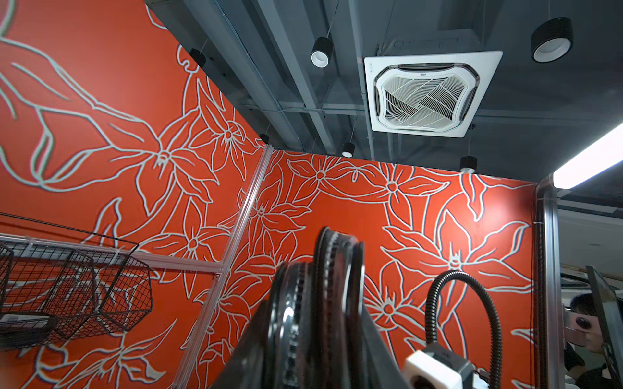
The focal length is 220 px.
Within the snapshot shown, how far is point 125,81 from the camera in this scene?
1.688 feet

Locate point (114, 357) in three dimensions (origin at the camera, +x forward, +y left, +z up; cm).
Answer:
(59.2, 54.5, -43.1)

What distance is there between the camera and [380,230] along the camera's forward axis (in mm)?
780

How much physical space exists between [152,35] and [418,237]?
935 millimetres

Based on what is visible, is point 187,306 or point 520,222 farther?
point 187,306

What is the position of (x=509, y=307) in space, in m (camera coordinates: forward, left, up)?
(0.602, -0.537, -0.308)

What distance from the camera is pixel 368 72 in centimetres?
198.3

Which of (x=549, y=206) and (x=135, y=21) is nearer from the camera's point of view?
(x=135, y=21)

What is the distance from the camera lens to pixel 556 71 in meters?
2.261

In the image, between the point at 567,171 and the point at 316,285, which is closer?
the point at 316,285

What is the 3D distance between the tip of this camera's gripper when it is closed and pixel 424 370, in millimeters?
118

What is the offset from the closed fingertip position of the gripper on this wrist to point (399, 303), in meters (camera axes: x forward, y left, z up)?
(0.588, -0.265, -0.289)

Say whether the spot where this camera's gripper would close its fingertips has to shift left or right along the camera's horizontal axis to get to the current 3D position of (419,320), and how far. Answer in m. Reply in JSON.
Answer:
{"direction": "right", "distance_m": 0.311}

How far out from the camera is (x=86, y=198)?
1.591 ft

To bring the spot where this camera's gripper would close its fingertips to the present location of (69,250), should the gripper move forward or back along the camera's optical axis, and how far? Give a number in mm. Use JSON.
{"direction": "forward", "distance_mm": 361}

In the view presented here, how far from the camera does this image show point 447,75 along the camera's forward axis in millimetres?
1737

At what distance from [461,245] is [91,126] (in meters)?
1.015

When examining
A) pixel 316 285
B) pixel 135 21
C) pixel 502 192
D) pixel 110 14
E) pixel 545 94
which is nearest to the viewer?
pixel 316 285

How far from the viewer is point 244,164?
93.7cm

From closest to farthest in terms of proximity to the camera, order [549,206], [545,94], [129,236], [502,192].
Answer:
1. [129,236]
2. [549,206]
3. [502,192]
4. [545,94]

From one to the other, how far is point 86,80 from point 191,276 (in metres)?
0.602

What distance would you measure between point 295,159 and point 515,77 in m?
2.872

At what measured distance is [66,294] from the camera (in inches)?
18.53

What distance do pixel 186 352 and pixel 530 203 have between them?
49.56 inches

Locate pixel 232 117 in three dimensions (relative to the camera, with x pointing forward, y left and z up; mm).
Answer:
(838, 316, 255)

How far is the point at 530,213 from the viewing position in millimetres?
664

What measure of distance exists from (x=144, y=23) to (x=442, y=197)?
97.4cm
